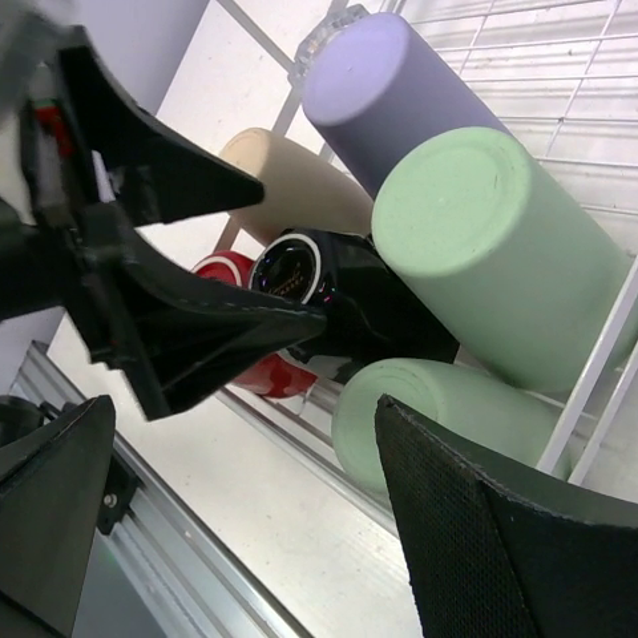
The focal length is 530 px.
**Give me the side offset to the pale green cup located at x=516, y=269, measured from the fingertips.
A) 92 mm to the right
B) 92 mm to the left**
A) 92 mm to the right

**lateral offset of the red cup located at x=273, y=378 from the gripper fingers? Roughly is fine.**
19 mm to the right.

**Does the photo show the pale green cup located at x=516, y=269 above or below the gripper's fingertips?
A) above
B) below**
A) above

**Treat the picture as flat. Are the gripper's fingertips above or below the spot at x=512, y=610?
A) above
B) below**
A) above

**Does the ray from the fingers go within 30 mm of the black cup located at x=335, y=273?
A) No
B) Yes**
A) No

